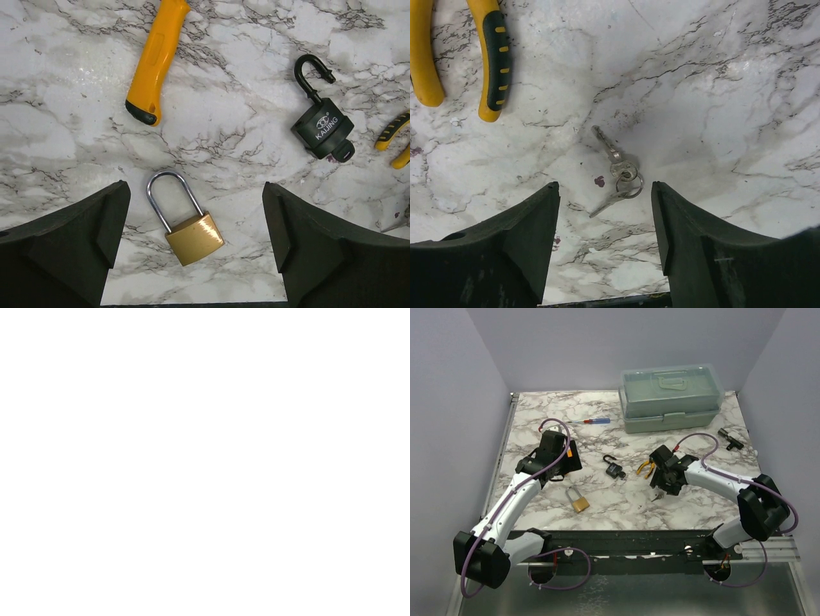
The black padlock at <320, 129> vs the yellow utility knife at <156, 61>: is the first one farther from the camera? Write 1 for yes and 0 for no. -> 1
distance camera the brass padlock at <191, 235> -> Its depth is about 0.284 m.
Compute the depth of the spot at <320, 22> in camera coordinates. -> I'd estimate 0.284 m.
